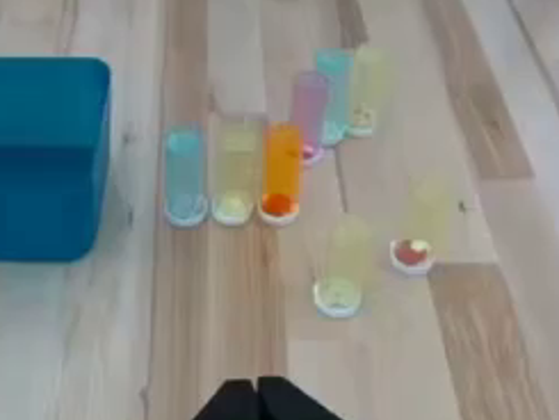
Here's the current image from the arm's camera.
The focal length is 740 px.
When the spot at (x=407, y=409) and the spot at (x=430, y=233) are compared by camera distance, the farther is the spot at (x=430, y=233).
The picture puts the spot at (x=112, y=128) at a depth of 53 cm.
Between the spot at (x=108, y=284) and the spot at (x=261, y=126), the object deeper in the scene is the spot at (x=261, y=126).
